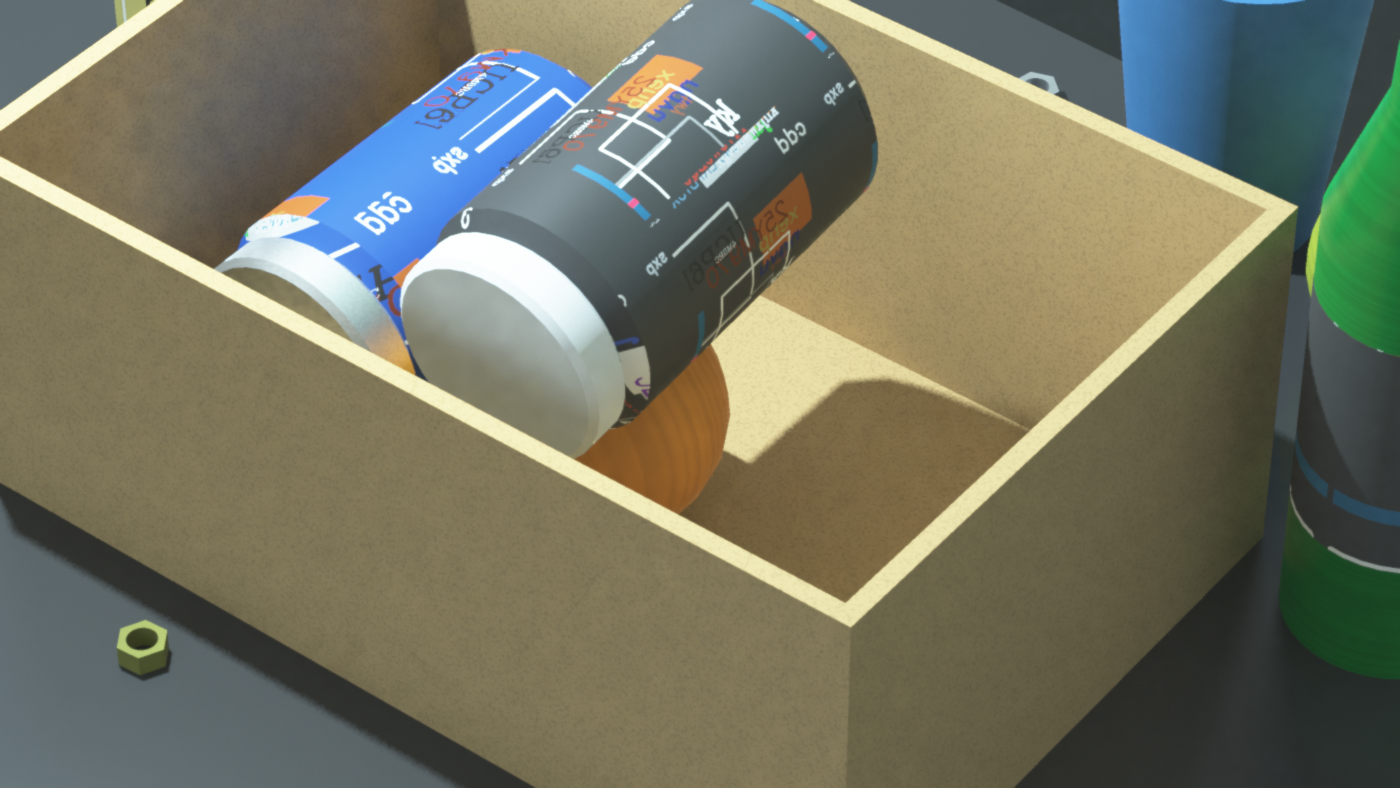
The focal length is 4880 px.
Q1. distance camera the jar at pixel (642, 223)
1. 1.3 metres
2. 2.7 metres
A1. 1. 1.3 metres

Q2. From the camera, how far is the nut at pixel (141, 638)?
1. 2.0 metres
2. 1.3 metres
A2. 2. 1.3 metres

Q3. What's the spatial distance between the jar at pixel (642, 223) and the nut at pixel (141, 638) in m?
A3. 0.2 metres

